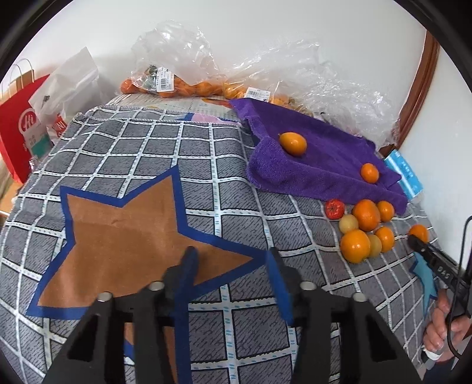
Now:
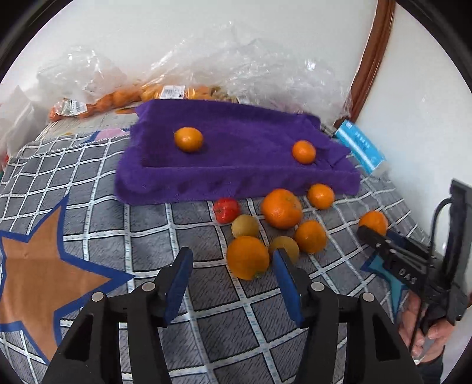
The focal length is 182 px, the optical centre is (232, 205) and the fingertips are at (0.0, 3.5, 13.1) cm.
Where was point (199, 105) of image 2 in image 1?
[287, 113]
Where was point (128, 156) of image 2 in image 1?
[269, 145]
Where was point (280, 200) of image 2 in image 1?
[370, 208]
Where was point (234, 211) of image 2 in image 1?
[342, 211]
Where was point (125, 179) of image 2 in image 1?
[264, 165]
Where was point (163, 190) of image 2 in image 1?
[290, 182]
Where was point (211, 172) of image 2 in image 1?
[330, 176]
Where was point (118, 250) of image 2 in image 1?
[256, 229]
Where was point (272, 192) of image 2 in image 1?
[362, 201]
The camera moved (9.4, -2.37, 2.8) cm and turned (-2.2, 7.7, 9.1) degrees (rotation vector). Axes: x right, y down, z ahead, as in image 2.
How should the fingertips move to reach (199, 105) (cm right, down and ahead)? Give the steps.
In image 1: (287, 113)
Lens distortion: too large to triangulate
Estimated depth ≈ 27.9 cm
Right of the camera ≈ -5.7 cm
Down from the camera ≈ -17.3 cm
Offset = (right, down, depth) - fingertips = (-5.7, -17.3, 27.9) - (0.0, 3.5, 13.1) = (-5.7, -20.8, 14.8) cm
Between the fingers? no
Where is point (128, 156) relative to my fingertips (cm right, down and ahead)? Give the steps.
In image 1: (269, 145)
Lens distortion: too large to triangulate
Estimated depth ≈ 13.7 cm
Right of the camera ≈ -9.2 cm
Down from the camera ≈ -4.3 cm
Offset = (right, down, depth) - fingertips = (-9.2, -4.3, 13.7) - (0.0, 3.5, 13.1) = (-9.2, -7.8, 0.6) cm
Between the fingers? no
